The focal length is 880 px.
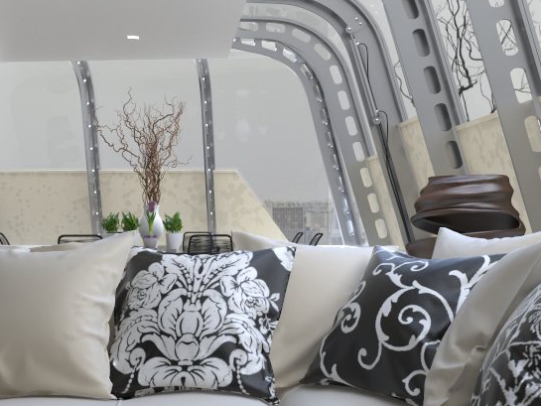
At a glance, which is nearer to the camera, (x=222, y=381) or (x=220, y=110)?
(x=222, y=381)

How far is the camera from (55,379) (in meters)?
2.57

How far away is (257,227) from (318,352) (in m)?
9.07

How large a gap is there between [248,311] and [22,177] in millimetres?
9866

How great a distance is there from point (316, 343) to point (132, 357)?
0.57 m

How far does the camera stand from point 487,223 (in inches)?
181

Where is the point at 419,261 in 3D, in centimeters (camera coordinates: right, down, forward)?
(45, 18, 266)

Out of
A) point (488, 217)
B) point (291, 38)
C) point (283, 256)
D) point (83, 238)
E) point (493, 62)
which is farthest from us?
point (83, 238)

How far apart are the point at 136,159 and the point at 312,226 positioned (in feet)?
8.20

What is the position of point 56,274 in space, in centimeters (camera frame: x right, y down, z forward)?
(-64, 21, 270)

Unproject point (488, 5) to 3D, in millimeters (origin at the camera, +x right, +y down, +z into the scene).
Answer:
(1285, -1162, 5088)

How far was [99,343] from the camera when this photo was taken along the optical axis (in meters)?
2.65

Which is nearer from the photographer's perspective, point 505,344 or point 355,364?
point 505,344

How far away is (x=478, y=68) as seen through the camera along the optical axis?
599 cm

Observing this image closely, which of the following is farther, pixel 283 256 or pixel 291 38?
pixel 291 38

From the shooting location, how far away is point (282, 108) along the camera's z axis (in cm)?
1136

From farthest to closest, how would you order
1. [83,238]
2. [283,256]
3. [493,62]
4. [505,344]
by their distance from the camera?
[83,238], [493,62], [283,256], [505,344]

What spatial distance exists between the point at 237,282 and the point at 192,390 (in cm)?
35

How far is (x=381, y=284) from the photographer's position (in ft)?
8.61

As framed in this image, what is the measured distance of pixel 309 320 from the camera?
281cm

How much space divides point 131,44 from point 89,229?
11.6ft

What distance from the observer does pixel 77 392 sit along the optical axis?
2.56 m

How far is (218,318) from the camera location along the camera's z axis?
2.64m
